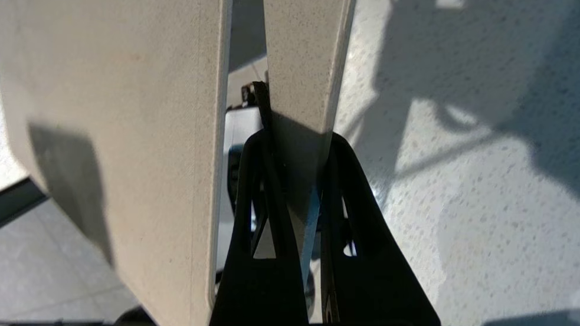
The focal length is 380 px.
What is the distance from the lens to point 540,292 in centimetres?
28.3

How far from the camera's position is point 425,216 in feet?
0.948

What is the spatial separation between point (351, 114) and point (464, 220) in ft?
0.363

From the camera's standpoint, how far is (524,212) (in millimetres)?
272

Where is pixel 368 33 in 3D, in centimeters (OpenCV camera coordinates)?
(5.2, -8.8, 26.1)

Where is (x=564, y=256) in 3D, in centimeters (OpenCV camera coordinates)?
(18.6, 6.3, 27.3)

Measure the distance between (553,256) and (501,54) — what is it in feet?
0.469

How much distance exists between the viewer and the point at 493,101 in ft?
0.851

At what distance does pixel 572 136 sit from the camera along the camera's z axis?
0.844 feet

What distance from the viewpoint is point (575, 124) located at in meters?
0.255

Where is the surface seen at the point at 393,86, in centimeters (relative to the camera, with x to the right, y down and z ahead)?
(7.1, -5.3, 26.9)

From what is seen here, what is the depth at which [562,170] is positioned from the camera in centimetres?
26.3

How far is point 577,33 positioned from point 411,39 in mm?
95

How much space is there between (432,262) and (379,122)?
0.115 m

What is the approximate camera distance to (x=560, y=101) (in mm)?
253

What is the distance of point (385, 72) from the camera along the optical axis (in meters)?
0.267

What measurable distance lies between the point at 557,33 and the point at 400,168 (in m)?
0.125

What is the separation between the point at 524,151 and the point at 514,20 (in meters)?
0.085
